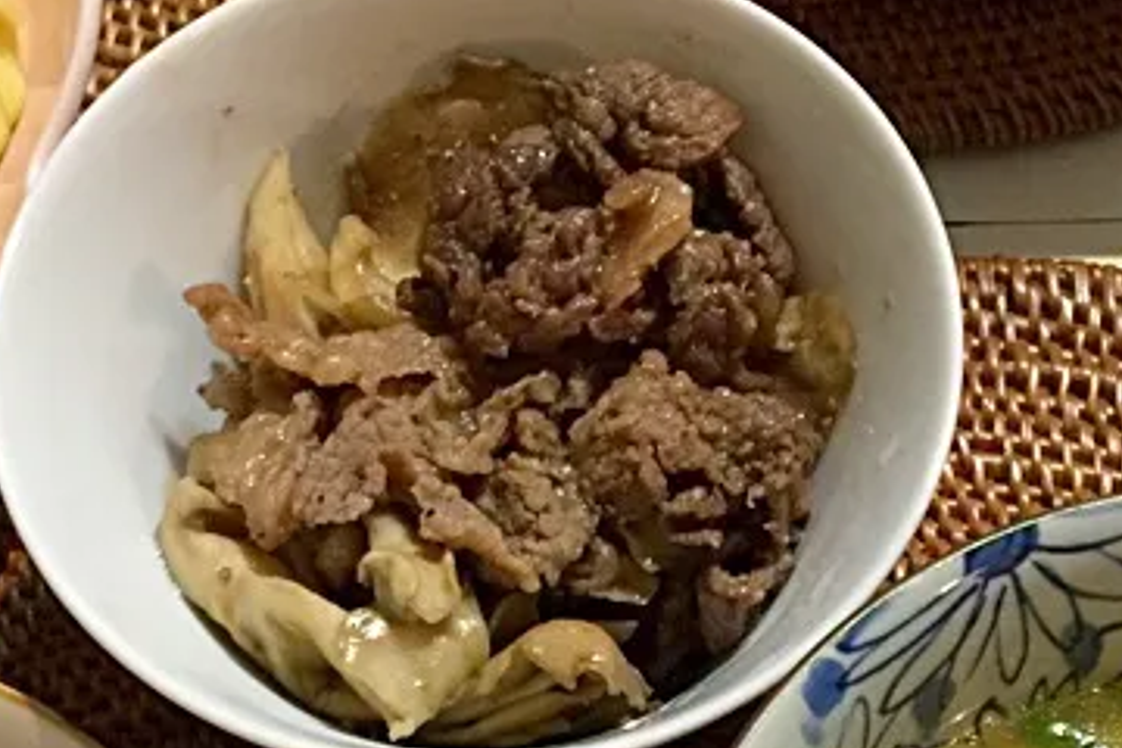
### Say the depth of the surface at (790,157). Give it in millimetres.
approx. 382 millimetres

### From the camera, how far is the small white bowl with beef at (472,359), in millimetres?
approx. 381 millimetres

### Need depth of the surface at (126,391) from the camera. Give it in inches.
approx. 14.9 inches

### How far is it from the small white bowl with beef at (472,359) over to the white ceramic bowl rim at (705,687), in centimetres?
approx. 6.3 centimetres

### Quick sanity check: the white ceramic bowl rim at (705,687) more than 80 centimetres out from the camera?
no

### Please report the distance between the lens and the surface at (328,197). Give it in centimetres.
approx. 40.1 centimetres

